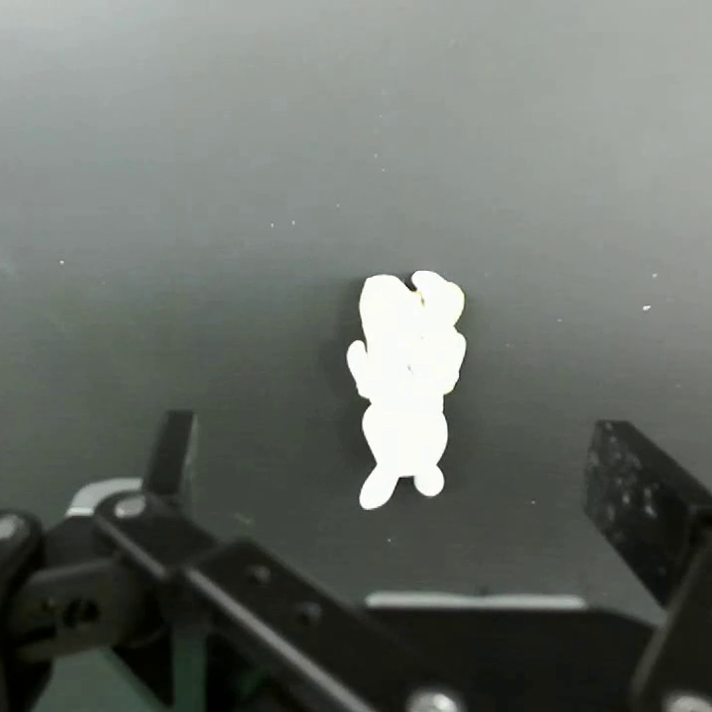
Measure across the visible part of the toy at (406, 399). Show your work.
Physical size ≈ 8.0 cm
Edges: (404, 283), (409, 478)
Apparent size = sqrt((409 - 404)^2 + (478 - 283)^2) = 195 px
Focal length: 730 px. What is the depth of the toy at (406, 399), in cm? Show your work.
Distance = focal length * physical size / apparent size = 730 * 8.0 / 195 = 29.9 cm
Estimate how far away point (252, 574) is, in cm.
9.2
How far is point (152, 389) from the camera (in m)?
0.32
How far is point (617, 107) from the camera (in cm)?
27.2
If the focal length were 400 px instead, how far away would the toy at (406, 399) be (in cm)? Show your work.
Distance = focal length * physical size / apparent size = 400 * 8.0 / 195 = 16.4 cm
